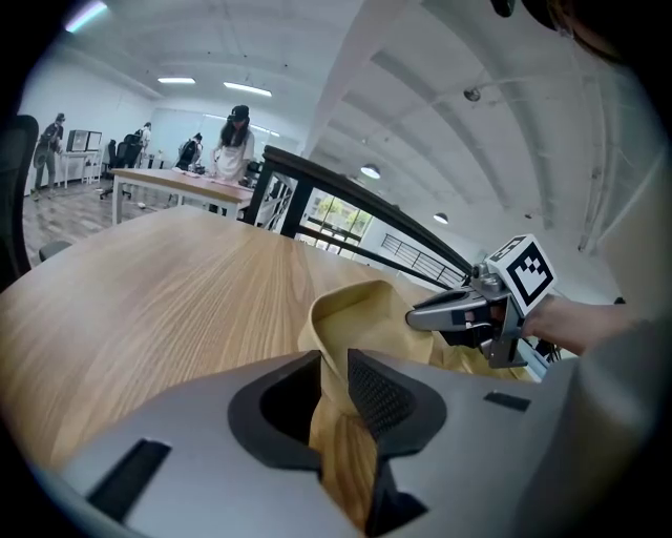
Less than 0.4m from the camera: is that where the spot at pixel (232,278) is? (Y/N)
Y
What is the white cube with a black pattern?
It is a cube with black-and-white fiducial markers, mounted on a gripper.
Tell me the distance from the viewpoint to the spot at pixel (358,180). Use a full sentence.
Relative to the camera, the spot at pixel (358,180) sits at a depth of 6.56m.
Checking: how far is the spot at pixel (394,146) from my camera right now? Use a full sentence.
The estimated depth of the spot at pixel (394,146) from the camera is 3.94m.
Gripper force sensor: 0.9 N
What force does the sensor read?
0.9 N
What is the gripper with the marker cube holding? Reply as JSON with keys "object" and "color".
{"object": "fabric-like item", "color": "yellow"}
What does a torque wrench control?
How tightly a fastener is turned
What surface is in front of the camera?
A light wood-grain tabletop
depth from camera for the spot at (368,316)
Use a full sentence.
The camera is separated from the spot at (368,316) by 0.18m.
